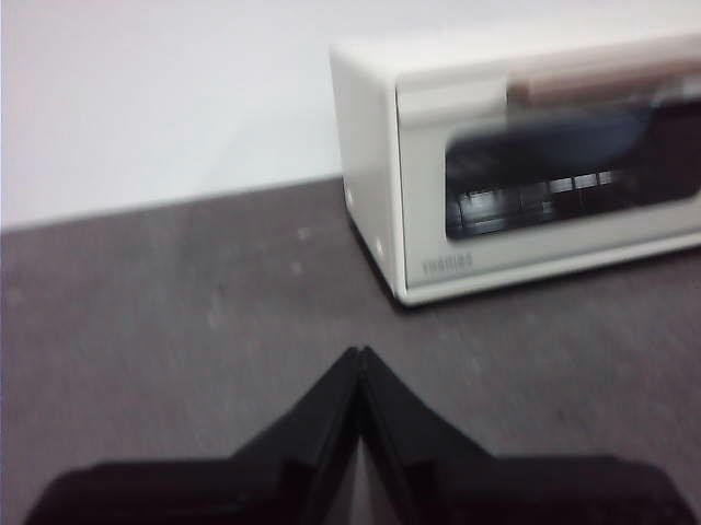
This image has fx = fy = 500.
Query: Which is at less depth: pixel (253, 272) or pixel (184, 351)?
Result: Pixel (184, 351)
Query: Let me know the depth of pixel (630, 457).
Result: 284 mm
Query: What is the depth value of pixel (170, 282)?
Result: 508 mm
